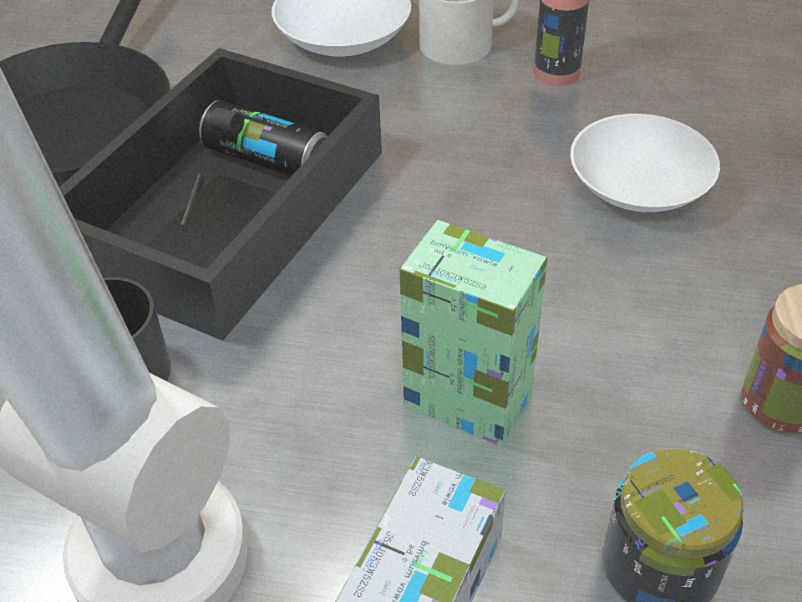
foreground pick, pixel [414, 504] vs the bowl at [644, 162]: pixel [414, 504]
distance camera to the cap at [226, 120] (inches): 40.3
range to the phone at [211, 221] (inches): 39.7
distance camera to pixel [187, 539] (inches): 27.8
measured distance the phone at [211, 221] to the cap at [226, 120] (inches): 4.1
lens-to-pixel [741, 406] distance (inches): 33.5
